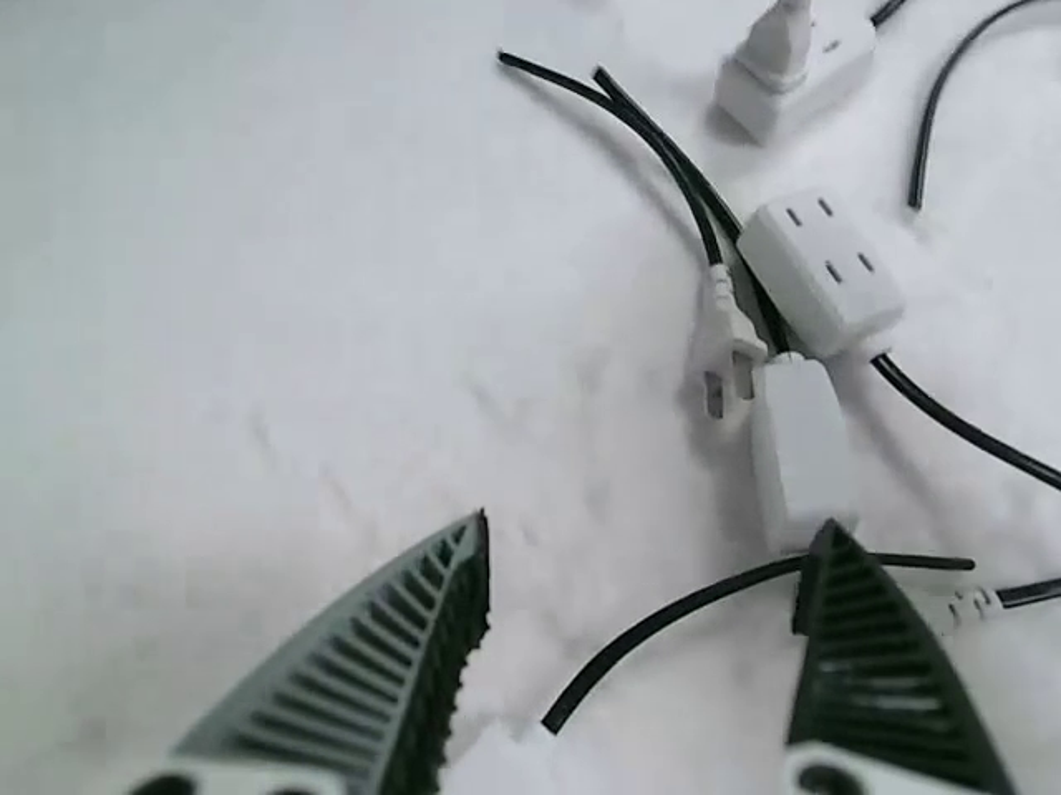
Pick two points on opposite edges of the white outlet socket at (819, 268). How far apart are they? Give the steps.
Real size ≈ 4.5 cm
Opposite edges: (775, 201), (865, 338)
Size in the image = √((865 - 775)² + (338 - 201)²) = 164 px
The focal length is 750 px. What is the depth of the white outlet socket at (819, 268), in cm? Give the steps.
Distance = focal length · real size / size in the image = 750 · 4.5 / 164 = 20.6 cm
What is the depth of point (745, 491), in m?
0.206
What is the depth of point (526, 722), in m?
0.195
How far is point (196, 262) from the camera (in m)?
0.238
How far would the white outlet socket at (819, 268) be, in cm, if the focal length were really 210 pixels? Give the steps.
Distance = focal length · real size / size in the image = 210 · 4.5 / 164 = 5.8 cm
